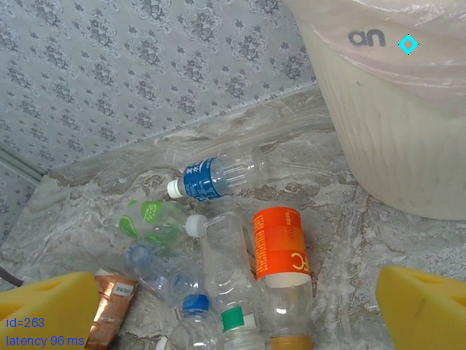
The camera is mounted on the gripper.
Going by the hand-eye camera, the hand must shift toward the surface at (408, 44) up.
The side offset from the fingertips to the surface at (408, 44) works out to 9.1 cm to the right.
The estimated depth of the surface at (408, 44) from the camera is 14.8 cm.
